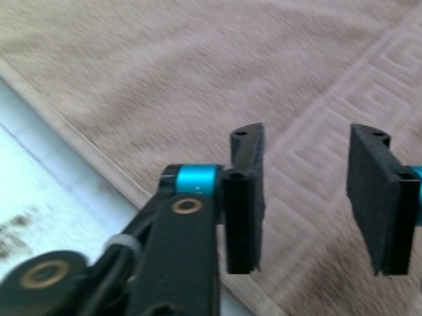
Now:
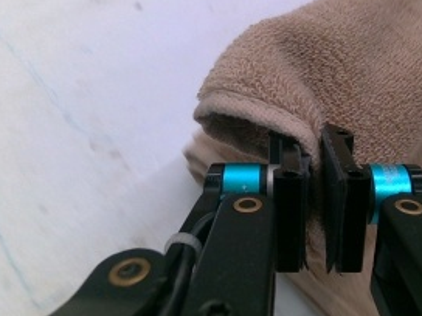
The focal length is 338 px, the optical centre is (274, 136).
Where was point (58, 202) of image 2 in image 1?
out of view
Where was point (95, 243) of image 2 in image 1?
out of view
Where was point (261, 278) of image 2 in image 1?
on the gripper
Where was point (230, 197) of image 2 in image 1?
on the gripper
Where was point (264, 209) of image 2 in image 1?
on the gripper
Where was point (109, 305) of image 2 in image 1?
on the gripper
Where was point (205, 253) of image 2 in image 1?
on the gripper
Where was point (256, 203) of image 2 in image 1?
on the gripper
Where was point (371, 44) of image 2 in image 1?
out of view
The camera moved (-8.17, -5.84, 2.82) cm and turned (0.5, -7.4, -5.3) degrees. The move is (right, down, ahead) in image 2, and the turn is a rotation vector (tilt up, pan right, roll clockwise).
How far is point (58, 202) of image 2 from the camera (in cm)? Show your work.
In image 1: out of view, so can't triangulate
Depth by eye ≈ 16.2 cm
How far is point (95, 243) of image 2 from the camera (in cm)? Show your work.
In image 1: out of view, so can't triangulate
Depth by eye ≈ 15.0 cm
